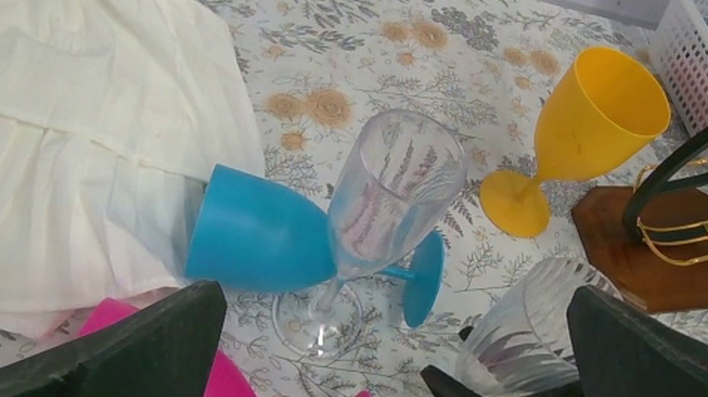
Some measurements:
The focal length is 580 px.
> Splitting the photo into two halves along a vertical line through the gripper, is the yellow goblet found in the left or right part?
right
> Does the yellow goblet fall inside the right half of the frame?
yes
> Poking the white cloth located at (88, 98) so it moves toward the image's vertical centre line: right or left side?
left
